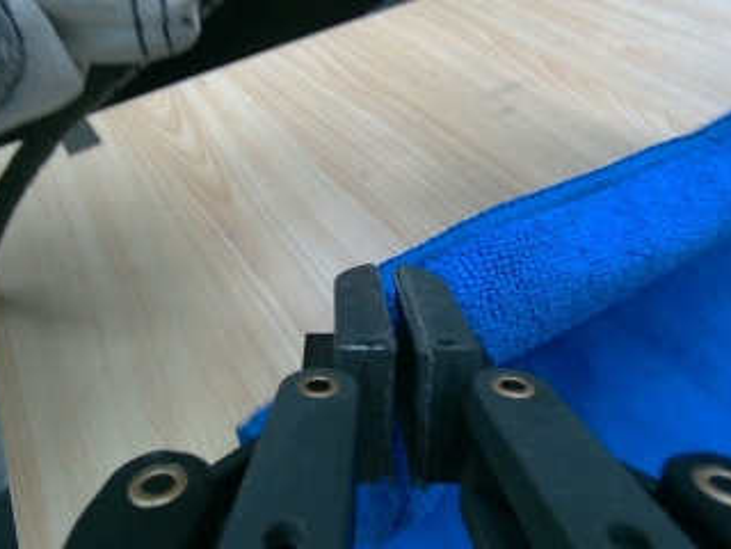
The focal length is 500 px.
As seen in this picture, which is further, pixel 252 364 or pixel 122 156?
pixel 122 156

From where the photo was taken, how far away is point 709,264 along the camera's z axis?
0.208m

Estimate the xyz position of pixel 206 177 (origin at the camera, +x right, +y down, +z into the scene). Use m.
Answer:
(-0.090, -0.055, 0.277)

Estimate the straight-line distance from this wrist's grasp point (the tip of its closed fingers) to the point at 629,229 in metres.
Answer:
0.089

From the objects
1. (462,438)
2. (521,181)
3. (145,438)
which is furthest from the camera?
(521,181)

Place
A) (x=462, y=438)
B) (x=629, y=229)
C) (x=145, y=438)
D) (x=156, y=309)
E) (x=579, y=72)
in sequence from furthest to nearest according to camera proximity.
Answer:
(x=579, y=72)
(x=156, y=309)
(x=145, y=438)
(x=629, y=229)
(x=462, y=438)

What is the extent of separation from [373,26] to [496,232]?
12.23 inches

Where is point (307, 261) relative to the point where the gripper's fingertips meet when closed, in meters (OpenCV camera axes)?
(-0.031, -0.012, 0.120)

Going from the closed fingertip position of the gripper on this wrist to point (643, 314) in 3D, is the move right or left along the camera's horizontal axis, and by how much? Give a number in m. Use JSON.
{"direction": "right", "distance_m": 0.104}

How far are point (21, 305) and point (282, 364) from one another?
0.433 ft

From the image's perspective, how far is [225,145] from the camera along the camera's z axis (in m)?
0.297

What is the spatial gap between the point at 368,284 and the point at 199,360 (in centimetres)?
12.6

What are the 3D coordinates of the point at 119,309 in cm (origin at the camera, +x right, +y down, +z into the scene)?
(-11.2, 1.6, 22.0)

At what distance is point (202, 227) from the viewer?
0.824 ft

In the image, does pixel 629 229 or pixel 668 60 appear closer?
pixel 629 229

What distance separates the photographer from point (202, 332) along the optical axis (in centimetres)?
21.0

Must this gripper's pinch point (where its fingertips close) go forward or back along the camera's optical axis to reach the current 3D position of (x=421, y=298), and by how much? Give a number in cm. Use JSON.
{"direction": "back", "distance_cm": 2.0}

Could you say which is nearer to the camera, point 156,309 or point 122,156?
point 156,309

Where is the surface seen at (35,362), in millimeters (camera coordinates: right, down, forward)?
(-141, 37, 203)

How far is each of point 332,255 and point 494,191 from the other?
92 mm

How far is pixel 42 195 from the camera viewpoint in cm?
27.5

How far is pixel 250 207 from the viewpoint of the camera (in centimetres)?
26.0

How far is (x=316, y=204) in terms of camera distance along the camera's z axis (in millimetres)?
258

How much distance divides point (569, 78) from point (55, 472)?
13.67 inches

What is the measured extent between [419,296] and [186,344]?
0.143 m

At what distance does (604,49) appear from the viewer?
0.347 metres

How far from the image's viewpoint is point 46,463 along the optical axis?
0.576ft
